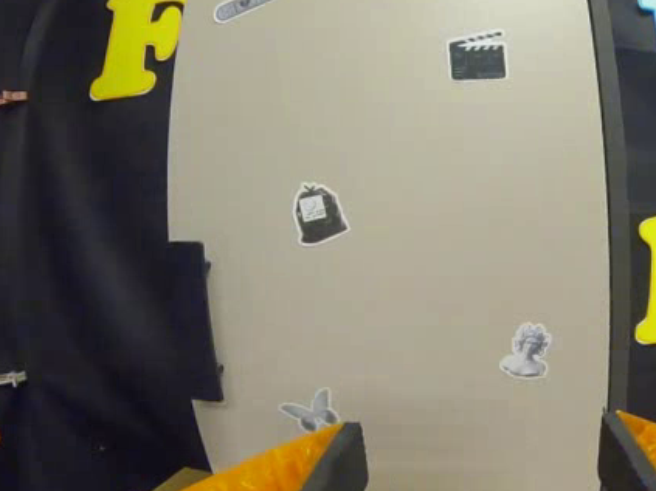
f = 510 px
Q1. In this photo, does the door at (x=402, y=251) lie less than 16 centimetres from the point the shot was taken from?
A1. no

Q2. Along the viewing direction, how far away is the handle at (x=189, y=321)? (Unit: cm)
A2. 44.0

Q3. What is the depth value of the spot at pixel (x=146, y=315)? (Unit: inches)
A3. 39.3

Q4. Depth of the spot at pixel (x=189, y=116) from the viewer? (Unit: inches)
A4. 17.5

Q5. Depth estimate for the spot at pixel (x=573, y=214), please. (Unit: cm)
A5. 34.7

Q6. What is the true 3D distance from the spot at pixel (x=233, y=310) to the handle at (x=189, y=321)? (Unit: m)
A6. 0.044

